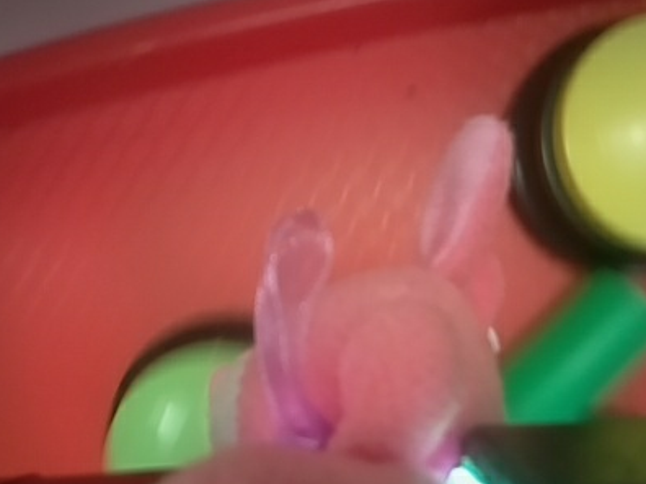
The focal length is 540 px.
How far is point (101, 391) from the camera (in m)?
0.194
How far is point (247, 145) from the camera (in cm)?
18.4
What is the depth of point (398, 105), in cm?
18.2
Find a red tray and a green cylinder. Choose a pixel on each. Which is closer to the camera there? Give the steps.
Red tray: pixel (67, 201), depth ~ 18.7 cm
Green cylinder: pixel (607, 330), depth ~ 16.3 cm
Compare the depths: 16.3 < 18.7
Answer: green cylinder
